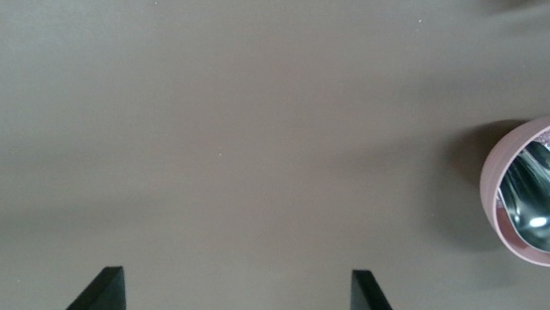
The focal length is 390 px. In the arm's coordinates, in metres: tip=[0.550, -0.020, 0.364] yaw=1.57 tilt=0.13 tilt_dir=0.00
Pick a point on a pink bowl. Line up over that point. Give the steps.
Pink bowl: pixel (512, 144)
Spot straight below the gripper: (255, 116)
Gap right in the picture ≈ 0.314 m
Gap up in the picture ≈ -0.029 m
Picture right, in the arm's axes = (cos(yaw), sin(yaw)) = (cos(1.57), sin(1.57)) = (0.001, 1.000)
Picture up, in the arm's axes = (-sin(yaw), cos(yaw)) = (-1.000, 0.001)
Move = gap right · picture right + gap up · picture up = 0.314 · (0.001, 1.000) + (-0.029) · (-1.000, 0.001) = (0.029, 0.314) m
Goal = tip + move = (0.550, -0.020) + (0.029, 0.314) = (0.579, 0.294) m
Distance to move = √(0.029² + 0.314²) = 0.315 m
Lined up before moving (within 0.02 m)? 0.315 ≥ 0.02, so no
